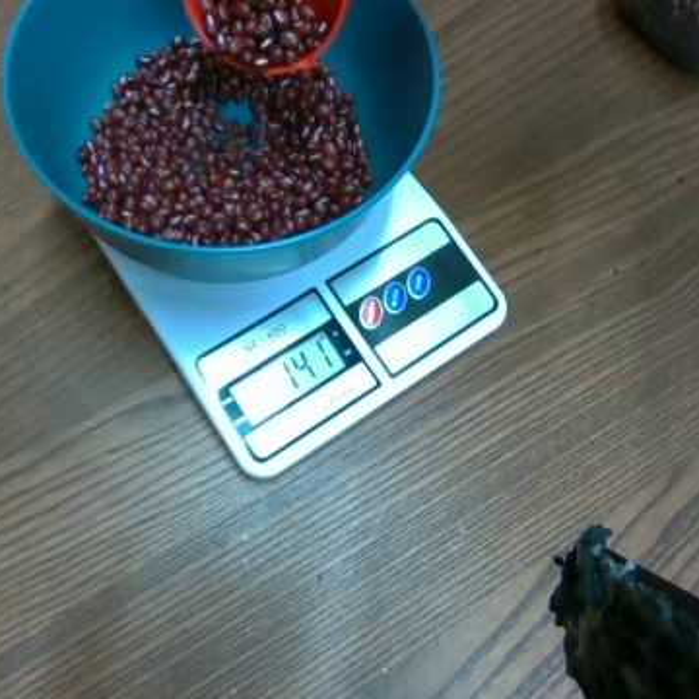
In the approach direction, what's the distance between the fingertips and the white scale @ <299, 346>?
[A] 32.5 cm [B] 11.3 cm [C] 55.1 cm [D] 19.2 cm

[D] 19.2 cm

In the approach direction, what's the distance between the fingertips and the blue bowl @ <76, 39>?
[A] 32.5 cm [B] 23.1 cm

[B] 23.1 cm

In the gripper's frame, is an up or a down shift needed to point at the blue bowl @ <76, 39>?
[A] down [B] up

[B] up

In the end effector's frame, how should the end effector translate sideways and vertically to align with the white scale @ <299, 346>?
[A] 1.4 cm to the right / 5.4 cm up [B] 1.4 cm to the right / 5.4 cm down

[B] 1.4 cm to the right / 5.4 cm down

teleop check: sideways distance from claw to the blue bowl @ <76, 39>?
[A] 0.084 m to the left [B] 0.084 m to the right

[A] 0.084 m to the left

